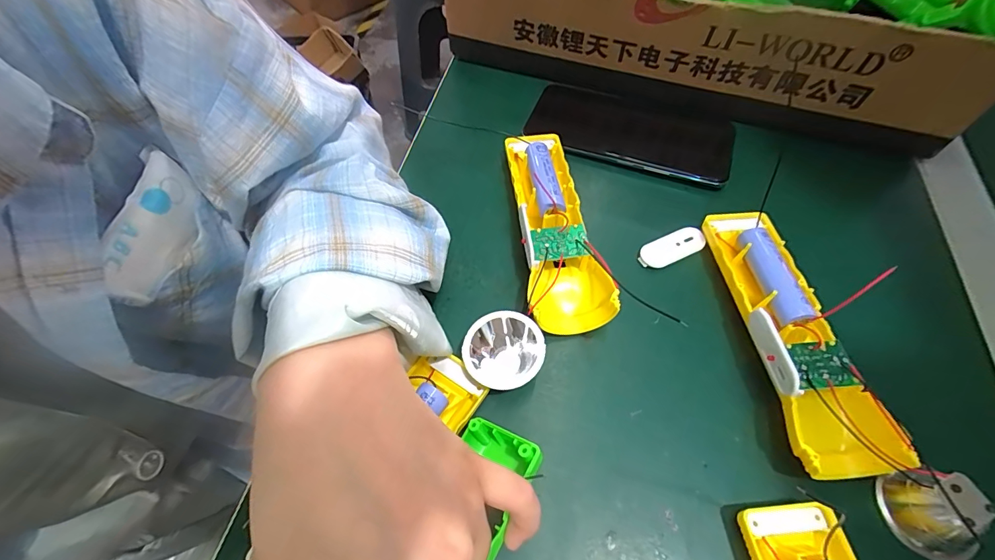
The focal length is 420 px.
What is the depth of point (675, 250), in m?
0.288
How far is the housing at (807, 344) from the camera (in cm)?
24.7
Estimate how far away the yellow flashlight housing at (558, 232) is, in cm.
28.8
